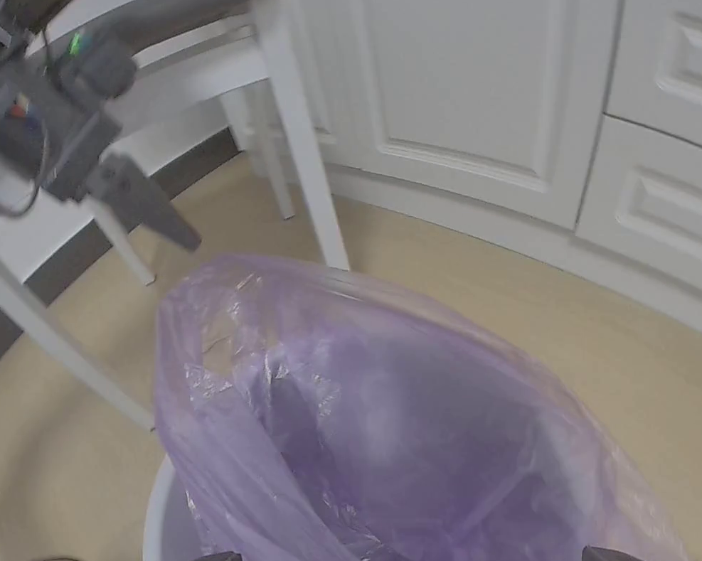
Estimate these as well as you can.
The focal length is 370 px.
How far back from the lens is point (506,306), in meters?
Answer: 0.522 m
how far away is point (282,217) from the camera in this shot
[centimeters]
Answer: 82.3 cm
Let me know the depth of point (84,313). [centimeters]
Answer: 75.7 cm
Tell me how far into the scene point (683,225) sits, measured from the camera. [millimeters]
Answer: 361 mm
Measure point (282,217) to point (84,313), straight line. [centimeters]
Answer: 49.7 cm
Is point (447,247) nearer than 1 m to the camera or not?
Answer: yes
